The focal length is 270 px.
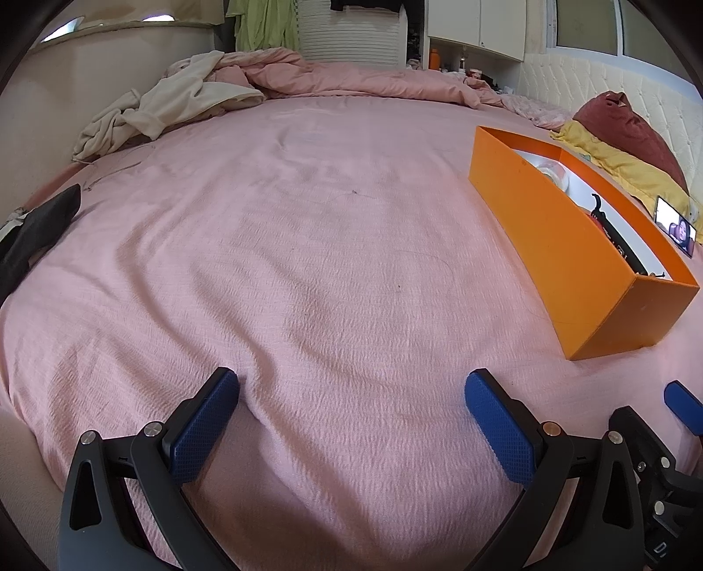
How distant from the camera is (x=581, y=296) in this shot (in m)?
0.112

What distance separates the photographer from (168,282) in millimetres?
171

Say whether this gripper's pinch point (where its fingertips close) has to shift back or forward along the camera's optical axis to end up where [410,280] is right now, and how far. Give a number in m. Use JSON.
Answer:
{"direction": "forward", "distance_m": 0.041}

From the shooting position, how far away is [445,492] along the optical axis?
0.280 ft

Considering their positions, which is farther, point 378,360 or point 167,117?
point 167,117

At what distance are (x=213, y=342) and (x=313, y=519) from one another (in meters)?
0.105

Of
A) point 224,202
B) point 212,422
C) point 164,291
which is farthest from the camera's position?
point 224,202

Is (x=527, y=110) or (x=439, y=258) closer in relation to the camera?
(x=439, y=258)

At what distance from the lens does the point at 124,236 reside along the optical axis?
0.219 metres

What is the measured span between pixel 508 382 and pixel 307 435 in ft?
0.340

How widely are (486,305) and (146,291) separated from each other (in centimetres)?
23.9

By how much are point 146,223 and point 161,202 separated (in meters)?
0.050

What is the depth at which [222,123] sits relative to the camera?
60.1 cm

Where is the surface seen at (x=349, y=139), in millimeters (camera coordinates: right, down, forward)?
(0, -260, 400)

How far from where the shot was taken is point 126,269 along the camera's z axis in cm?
17.8

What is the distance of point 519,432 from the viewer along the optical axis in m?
0.065

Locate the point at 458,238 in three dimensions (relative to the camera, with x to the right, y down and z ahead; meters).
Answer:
(0.088, -0.045, 0.203)

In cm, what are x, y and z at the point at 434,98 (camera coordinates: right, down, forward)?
(32.8, -75.5, 80.1)

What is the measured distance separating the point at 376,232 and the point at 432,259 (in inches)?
1.98

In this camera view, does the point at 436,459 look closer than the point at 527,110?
Yes

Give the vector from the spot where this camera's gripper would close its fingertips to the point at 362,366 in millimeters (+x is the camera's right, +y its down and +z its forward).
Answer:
(7, 1, 1)

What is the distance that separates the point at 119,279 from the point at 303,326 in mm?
174

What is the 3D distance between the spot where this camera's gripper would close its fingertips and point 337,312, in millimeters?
36

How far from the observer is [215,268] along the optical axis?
0.183 metres

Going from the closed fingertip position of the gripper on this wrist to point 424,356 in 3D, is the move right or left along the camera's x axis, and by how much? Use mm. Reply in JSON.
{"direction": "right", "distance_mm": 39}

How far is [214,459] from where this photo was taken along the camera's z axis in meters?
0.091

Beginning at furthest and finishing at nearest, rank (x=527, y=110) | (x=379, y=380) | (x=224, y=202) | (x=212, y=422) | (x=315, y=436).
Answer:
(x=527, y=110), (x=224, y=202), (x=379, y=380), (x=315, y=436), (x=212, y=422)
